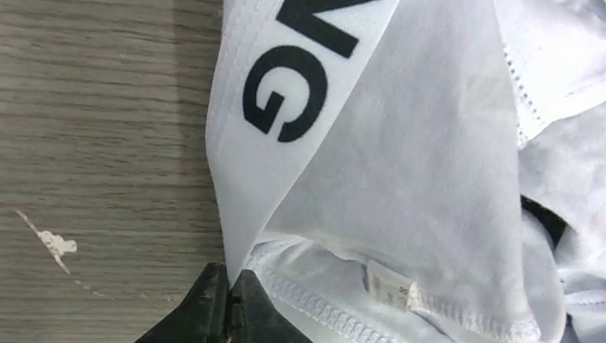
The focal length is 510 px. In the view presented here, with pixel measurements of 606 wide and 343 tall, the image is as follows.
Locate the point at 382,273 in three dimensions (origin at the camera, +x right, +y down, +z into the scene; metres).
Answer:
(0.020, 0.027, 0.134)

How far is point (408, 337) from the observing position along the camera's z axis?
141 mm

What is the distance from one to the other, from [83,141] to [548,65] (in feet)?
0.388

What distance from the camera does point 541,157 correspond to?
0.137 meters

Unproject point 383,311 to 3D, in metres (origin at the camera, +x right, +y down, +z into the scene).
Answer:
(0.022, 0.038, 0.141)

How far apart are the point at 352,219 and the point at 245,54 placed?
0.047 metres

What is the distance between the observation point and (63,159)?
13.3 centimetres

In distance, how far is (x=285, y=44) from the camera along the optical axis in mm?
109

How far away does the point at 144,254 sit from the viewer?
0.481 feet

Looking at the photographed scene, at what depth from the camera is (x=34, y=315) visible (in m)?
0.144

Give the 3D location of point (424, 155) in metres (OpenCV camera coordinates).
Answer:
(0.027, -0.003, 0.120)

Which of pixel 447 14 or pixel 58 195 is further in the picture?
pixel 58 195

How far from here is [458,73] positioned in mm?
116

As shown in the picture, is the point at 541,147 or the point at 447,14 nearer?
the point at 447,14

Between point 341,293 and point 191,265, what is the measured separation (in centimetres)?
4.6

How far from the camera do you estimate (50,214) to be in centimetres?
13.6

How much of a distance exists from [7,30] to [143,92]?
3.6 centimetres

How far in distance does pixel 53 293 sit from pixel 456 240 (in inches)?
4.50

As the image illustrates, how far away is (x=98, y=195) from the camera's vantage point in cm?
13.8

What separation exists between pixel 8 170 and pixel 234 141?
0.065 metres
